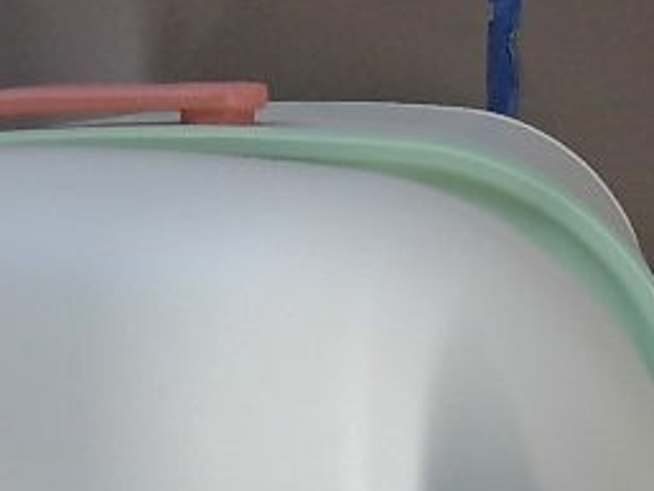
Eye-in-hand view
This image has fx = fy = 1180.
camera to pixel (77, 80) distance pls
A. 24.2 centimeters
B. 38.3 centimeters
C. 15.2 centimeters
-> B. 38.3 centimeters
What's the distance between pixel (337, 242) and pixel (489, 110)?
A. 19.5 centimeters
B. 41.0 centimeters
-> A. 19.5 centimeters
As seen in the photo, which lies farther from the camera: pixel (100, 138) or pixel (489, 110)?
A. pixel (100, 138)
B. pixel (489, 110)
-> B. pixel (489, 110)
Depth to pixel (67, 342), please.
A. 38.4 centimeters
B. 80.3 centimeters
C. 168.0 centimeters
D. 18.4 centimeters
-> D. 18.4 centimeters
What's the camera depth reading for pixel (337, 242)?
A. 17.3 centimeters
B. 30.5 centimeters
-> A. 17.3 centimeters
